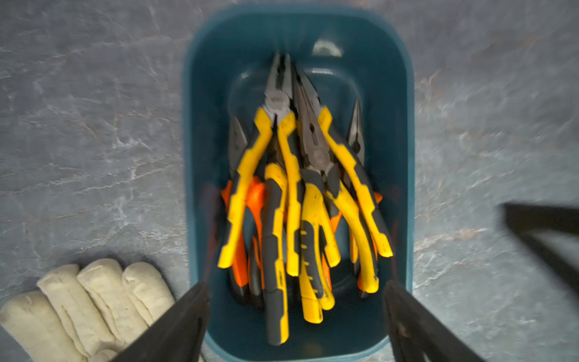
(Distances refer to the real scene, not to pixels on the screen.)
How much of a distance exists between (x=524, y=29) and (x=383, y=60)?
7.91 inches

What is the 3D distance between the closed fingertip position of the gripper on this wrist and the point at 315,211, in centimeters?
6.8

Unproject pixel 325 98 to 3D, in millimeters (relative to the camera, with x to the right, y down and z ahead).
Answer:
(34, -75, 205)

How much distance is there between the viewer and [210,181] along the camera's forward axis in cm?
16.3

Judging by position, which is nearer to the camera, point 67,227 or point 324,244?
point 324,244

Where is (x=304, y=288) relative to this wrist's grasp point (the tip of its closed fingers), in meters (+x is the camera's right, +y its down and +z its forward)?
(0.010, 0.038, 0.080)

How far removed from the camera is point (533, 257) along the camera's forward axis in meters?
0.234

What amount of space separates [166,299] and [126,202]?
97 mm

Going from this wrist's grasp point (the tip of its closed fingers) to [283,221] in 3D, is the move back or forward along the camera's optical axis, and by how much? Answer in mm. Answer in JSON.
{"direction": "forward", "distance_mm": 71}

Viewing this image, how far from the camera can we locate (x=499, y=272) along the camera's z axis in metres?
0.233

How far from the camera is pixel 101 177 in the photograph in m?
0.199

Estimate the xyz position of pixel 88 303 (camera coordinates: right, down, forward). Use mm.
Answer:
(-190, 110, 190)

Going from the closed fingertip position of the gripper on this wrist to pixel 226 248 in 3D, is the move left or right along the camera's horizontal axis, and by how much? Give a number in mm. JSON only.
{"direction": "left", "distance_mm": 50}

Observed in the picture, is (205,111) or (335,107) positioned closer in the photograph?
(205,111)

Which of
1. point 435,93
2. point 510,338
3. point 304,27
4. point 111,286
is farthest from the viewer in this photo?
point 510,338

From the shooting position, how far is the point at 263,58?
185mm

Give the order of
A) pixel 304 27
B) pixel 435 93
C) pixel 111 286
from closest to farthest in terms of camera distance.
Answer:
1. pixel 304 27
2. pixel 111 286
3. pixel 435 93

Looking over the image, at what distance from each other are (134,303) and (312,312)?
16.6cm

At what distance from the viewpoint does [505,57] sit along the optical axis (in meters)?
0.220

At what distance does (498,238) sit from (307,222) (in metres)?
0.239

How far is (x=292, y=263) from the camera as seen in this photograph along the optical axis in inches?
6.09

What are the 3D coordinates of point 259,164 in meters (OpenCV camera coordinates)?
(-0.029, -0.012, 0.185)

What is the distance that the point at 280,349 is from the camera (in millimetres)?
159

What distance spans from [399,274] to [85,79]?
12.83 inches

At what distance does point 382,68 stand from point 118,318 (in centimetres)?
32.1

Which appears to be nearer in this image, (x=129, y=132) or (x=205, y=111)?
(x=205, y=111)

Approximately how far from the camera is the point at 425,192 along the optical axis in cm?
22.2
